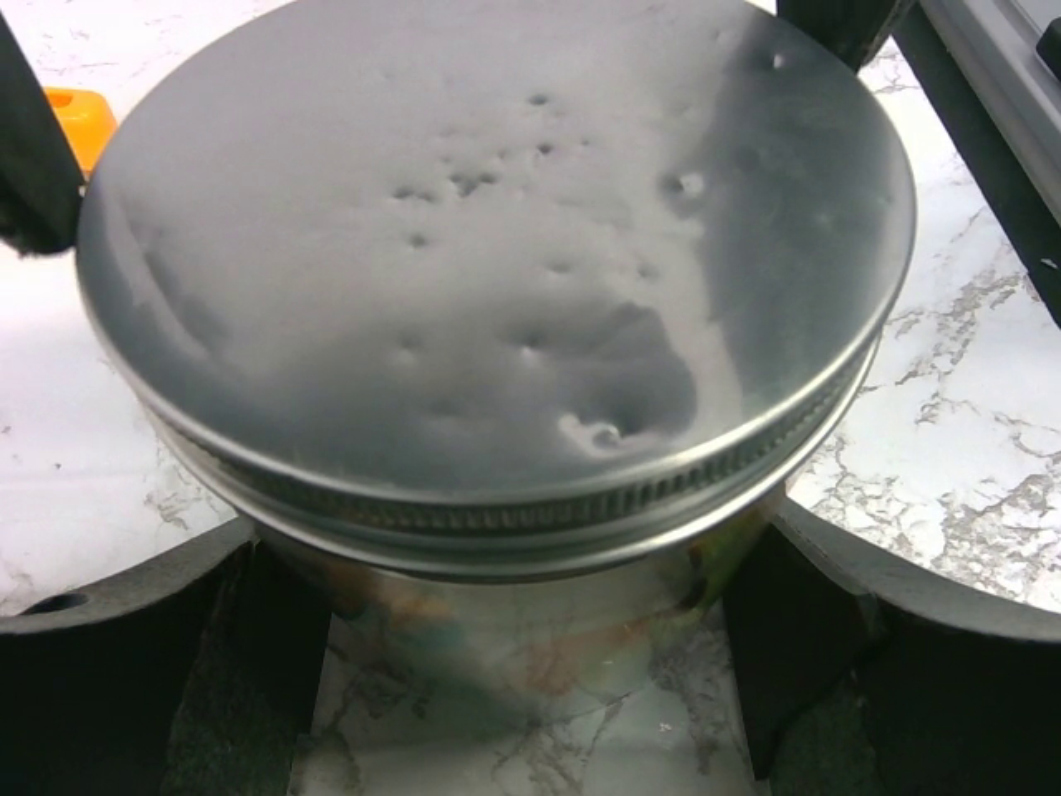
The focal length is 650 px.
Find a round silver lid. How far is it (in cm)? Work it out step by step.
Location: (448, 261)
Endpoints: (82, 284), (899, 284)
Span in pixels = 899 - 82 = 817 px
Actual span ≈ 7.1 cm
Depth = focal length × actual span / span in pixels = 650 × 7.1 / 817 = 5.6 cm
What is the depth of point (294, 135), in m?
0.07
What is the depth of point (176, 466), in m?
0.16
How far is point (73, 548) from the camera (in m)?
0.15
